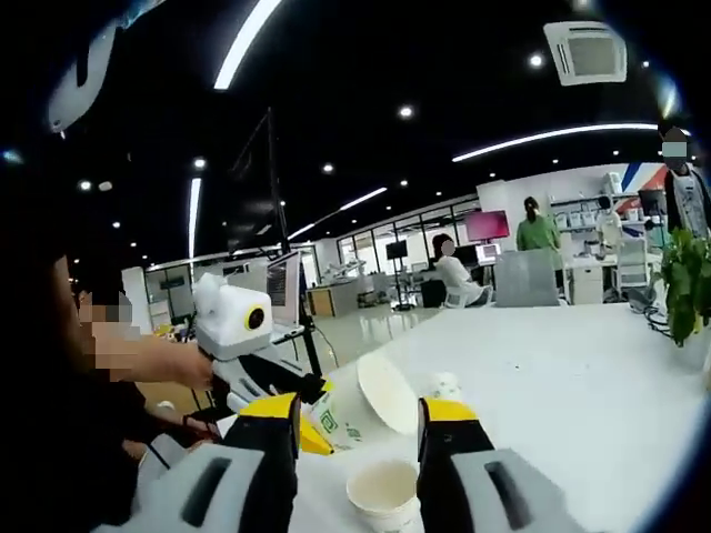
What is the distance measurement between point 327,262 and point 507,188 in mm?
4633

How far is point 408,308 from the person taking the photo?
487.7 centimetres

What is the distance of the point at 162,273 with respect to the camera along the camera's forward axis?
14.234 feet

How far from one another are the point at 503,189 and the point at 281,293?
5172mm

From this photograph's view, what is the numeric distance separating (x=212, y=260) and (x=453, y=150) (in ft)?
18.983

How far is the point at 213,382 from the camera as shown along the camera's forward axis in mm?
185

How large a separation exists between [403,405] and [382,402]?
0.024 m

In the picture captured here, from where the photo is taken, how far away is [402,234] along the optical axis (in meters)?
5.687

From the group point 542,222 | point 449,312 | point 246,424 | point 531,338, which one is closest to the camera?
point 246,424

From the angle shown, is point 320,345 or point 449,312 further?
point 320,345

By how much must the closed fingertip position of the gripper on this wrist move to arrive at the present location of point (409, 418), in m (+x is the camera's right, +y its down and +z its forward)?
(0.029, 0.047, 0.030)

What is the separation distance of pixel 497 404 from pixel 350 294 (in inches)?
195.39

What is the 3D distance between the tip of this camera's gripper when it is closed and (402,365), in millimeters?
592

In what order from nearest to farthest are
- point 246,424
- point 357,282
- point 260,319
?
point 246,424, point 260,319, point 357,282

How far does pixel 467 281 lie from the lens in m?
2.134

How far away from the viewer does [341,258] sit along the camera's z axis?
588.7cm

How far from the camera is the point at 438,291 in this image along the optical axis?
4248 millimetres

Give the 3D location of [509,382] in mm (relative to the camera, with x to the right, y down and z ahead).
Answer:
(352, 224, 425)

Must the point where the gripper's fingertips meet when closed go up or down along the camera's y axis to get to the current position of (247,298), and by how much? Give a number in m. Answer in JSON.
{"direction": "up", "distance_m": 0.043}

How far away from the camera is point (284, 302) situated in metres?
0.784

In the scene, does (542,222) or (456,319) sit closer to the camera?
(456,319)

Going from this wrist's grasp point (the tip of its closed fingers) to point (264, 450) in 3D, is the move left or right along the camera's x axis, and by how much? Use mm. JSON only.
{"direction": "left", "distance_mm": 42}

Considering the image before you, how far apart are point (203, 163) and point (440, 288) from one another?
4315 mm

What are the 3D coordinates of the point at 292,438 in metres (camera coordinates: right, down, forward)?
(-0.026, 0.060, 0.076)

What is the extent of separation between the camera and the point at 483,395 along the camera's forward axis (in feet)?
1.354

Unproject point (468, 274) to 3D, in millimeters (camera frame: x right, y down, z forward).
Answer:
(1106, -109, 2150)
